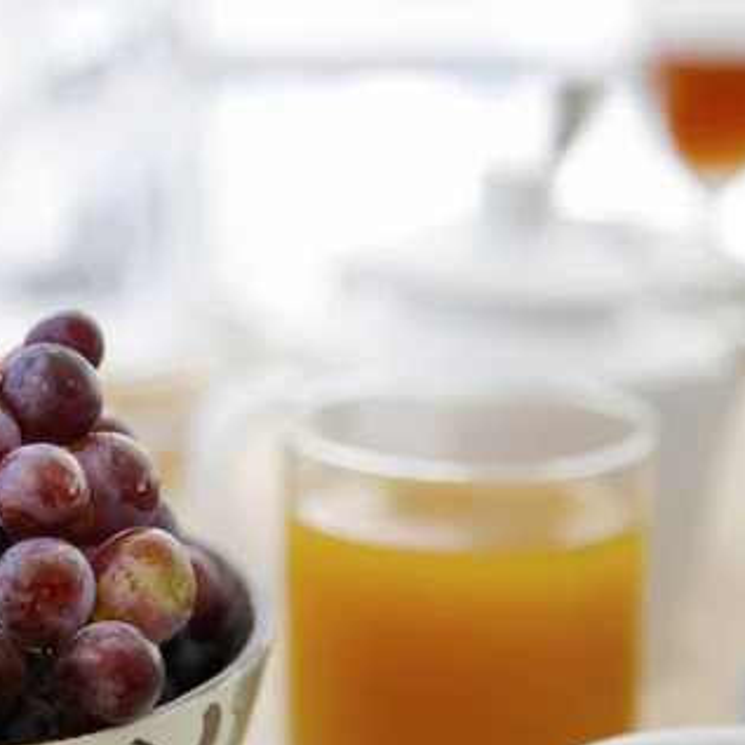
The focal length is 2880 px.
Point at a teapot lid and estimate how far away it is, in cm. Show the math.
Pixel: (541, 262)
Endpoints: (344, 262), (739, 266)
Size in pixels = √((739 − 344)² + (266 − 262)²) = 395 px
Actual size ≈ 11.6 cm
Distance = focal length × actual size ÷ size in pixels = 2880 × 11.6 ÷ 395 = 84.6 cm
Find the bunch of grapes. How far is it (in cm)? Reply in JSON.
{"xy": [31, 534], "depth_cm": 56.4}
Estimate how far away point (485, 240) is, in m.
0.852
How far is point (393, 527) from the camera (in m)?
0.705
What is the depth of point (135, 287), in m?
1.095
